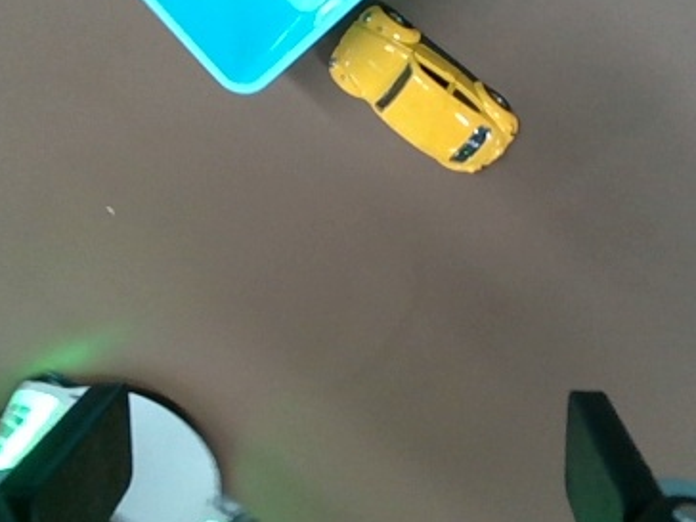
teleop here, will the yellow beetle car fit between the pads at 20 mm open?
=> no
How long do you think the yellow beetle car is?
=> ~104 mm
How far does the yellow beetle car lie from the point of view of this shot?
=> ~380 mm
